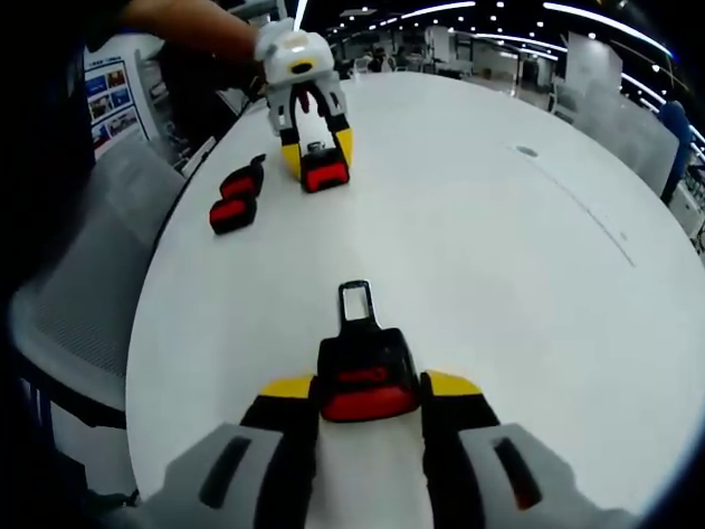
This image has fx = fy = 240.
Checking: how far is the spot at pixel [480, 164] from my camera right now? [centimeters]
25.8
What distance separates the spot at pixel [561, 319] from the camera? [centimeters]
11.9
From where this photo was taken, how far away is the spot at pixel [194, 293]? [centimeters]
18.7
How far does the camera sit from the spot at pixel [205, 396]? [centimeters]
12.4
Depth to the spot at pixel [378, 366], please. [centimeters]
10.4
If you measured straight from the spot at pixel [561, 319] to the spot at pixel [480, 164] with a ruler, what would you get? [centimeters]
22.1
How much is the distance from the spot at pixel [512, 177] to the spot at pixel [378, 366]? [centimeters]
28.1
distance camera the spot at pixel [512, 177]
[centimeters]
23.5
